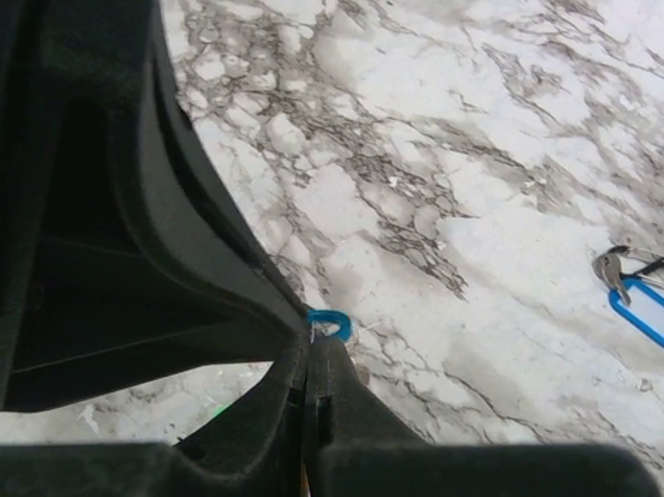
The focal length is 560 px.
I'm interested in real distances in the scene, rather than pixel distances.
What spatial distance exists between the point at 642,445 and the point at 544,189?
0.526ft

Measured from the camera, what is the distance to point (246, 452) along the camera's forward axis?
7.3 cm

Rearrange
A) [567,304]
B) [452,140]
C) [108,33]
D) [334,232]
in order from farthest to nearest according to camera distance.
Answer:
1. [452,140]
2. [334,232]
3. [567,304]
4. [108,33]

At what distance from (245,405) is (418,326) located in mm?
219

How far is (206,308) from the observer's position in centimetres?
12.7

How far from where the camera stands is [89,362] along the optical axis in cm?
12.9

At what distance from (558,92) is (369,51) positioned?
0.465 ft

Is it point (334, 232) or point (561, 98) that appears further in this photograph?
point (561, 98)

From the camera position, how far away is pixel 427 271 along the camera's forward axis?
322 mm

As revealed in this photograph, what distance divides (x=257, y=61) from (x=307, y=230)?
162 mm

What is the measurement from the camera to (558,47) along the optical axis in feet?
1.39

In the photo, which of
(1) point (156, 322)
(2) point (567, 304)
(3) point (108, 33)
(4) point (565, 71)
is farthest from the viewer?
(4) point (565, 71)

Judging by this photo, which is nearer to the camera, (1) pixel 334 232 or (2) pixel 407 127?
(1) pixel 334 232

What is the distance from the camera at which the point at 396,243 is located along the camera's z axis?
333 millimetres

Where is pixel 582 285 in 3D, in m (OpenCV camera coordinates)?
(0.143, 0.021, 0.313)

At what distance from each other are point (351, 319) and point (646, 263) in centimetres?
17.6

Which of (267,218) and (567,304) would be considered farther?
(267,218)

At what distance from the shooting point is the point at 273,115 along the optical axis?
0.40 meters

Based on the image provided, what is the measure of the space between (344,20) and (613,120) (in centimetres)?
21.7

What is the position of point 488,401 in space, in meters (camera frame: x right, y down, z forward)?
(0.080, 0.078, 0.279)

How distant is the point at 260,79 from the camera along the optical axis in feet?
1.37

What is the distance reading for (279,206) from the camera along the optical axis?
13.85 inches

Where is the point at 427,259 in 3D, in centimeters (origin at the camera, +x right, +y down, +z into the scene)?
(5.6, 0.6, 32.6)
